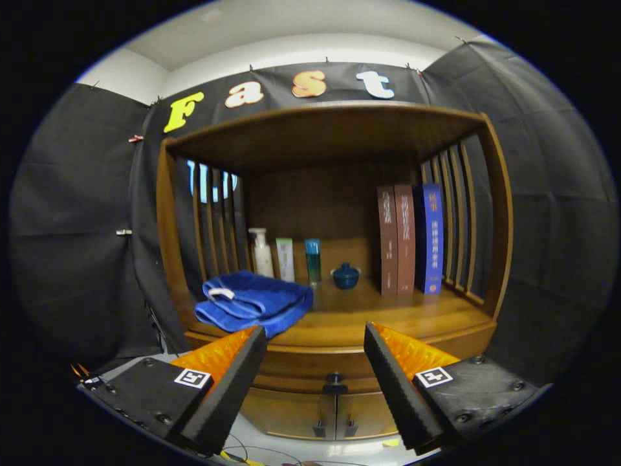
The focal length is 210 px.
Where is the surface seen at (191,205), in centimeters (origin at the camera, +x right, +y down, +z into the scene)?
(-61.7, -16.9, 97.3)

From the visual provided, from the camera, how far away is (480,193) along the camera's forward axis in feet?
2.30

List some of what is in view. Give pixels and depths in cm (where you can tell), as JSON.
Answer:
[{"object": "white pump bottle", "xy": [262, 252], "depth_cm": 54.0}, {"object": "small dark knob", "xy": [335, 380]}, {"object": "teal bottle", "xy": [313, 260], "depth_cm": 52.4}, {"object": "folded blue towel", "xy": [253, 301], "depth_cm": 32.1}, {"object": "small blue lidded pot", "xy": [345, 276], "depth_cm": 47.5}]

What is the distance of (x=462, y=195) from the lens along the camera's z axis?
0.35 metres

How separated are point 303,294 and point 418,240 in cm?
27.7

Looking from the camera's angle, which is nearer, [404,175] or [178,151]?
[178,151]

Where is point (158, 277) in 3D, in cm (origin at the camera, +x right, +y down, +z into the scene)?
(-94.7, 30.5, 103.5)

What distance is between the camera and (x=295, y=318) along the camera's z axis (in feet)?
1.16

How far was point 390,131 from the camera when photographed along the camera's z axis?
31.5 cm

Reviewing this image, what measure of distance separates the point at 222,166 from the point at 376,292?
1.638 ft

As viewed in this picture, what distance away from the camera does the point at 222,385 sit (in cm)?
6.0

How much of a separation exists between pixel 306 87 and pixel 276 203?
0.93 meters

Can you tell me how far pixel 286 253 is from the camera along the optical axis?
0.53 m

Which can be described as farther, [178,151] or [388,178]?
[388,178]

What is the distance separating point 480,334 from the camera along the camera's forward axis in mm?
210

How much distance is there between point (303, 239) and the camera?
2.014 feet

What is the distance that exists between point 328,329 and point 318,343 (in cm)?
4.3

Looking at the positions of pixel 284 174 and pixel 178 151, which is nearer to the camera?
pixel 178 151
